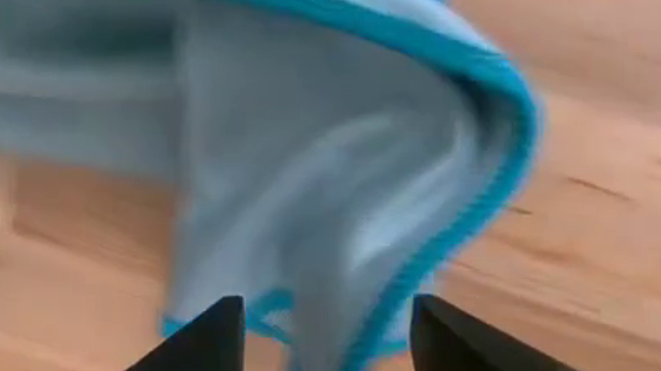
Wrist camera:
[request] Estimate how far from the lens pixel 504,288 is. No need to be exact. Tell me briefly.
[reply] Pixel 504,288 has a depth from the camera of 0.17 m.
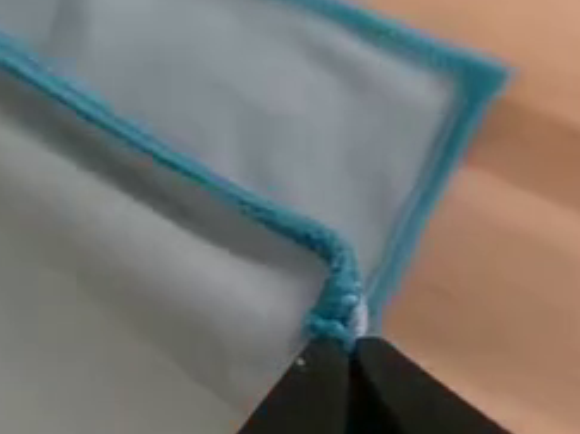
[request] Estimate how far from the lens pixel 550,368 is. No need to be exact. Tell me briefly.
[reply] Pixel 550,368 has a depth from the camera of 0.17 m.
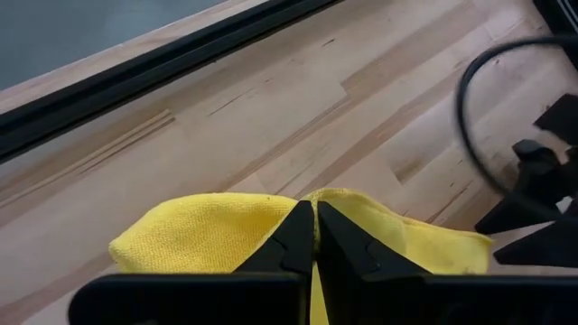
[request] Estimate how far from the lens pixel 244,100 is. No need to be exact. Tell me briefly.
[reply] Pixel 244,100 has a depth from the camera of 0.24 m.
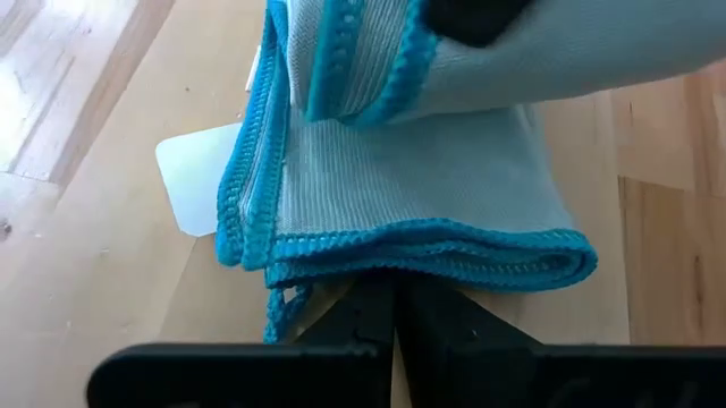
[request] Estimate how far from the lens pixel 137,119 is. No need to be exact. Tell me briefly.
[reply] Pixel 137,119 has a depth from the camera of 0.12 m.
